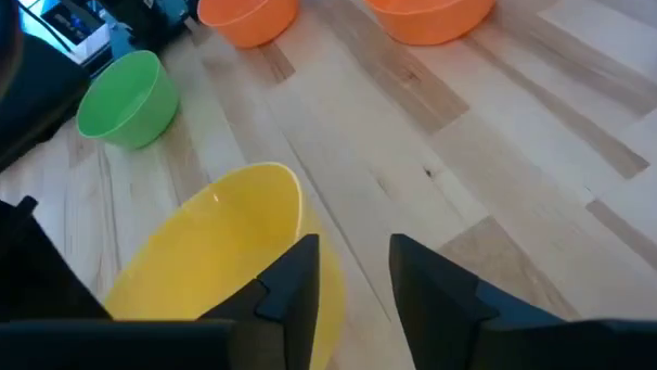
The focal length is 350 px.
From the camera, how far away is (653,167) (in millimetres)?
203

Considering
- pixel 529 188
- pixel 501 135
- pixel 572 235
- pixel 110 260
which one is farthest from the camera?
pixel 110 260

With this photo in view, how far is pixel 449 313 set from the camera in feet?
0.220

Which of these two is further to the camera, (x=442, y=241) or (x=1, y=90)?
(x=442, y=241)

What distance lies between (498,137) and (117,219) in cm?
36.7

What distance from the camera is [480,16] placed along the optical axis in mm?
286

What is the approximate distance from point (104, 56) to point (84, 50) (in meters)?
0.100

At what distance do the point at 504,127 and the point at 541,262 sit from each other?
0.316ft

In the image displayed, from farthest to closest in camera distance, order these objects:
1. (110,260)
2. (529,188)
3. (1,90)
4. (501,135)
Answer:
(110,260) → (501,135) → (529,188) → (1,90)

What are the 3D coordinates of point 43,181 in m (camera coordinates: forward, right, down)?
(0.457, -0.378, -0.004)

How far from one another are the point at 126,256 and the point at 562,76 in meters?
0.398

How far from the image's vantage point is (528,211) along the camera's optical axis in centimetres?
21.8

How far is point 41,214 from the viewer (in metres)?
0.424

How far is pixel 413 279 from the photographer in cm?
8.5

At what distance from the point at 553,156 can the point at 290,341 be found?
22.8 centimetres

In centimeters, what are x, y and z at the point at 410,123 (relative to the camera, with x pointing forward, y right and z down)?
(28.0, 6.5, -4.9)

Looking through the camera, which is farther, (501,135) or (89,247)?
(89,247)

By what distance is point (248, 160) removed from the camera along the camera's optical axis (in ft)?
1.080

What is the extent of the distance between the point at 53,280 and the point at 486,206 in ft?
0.764

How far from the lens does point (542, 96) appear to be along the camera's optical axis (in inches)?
9.76

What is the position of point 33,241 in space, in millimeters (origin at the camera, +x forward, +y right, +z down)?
(135, -116, 22)

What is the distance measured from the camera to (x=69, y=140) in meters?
0.478

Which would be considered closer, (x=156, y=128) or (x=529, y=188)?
(x=529, y=188)
